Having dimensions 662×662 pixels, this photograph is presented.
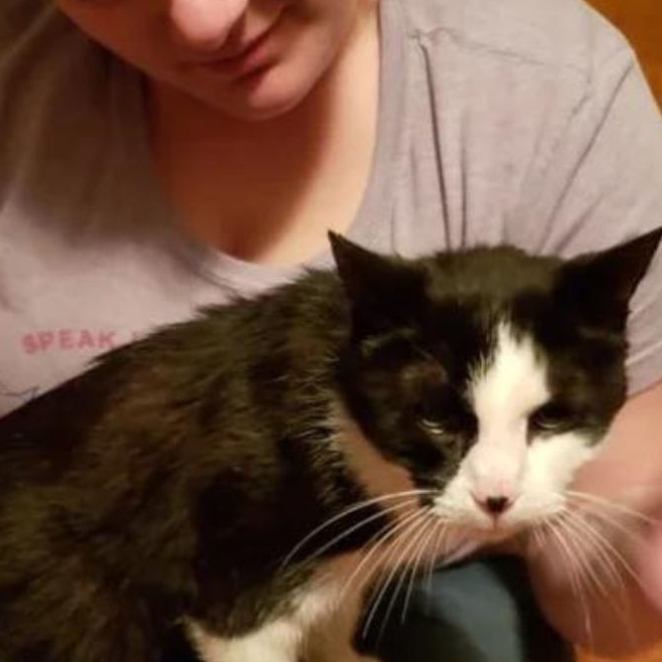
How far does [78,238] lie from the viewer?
107cm

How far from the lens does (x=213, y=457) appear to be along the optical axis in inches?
37.9

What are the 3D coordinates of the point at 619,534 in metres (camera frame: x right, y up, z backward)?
(0.21, -0.15, -0.94)

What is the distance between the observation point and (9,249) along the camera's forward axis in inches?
43.0

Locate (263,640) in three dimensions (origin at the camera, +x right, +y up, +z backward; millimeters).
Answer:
(-51, -238, -981)

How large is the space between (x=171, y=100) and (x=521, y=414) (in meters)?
0.44

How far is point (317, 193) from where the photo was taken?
1072 mm

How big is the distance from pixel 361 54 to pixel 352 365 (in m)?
0.30

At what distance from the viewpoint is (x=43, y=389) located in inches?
44.2

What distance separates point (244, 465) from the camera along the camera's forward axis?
0.96 metres

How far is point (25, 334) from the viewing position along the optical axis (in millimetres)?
1096

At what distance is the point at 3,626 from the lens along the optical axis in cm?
99

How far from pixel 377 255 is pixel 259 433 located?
0.19 metres

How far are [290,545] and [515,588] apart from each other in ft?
1.08

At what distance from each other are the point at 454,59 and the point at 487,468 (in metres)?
0.37

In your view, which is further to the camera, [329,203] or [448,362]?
[329,203]

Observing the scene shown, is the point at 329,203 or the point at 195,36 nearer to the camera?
the point at 195,36

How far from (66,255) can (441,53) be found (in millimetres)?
346

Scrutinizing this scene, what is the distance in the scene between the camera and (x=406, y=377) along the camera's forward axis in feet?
2.89

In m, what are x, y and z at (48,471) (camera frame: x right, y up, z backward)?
(-0.22, -0.11, -1.00)

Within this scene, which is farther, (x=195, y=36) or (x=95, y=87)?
(x=95, y=87)
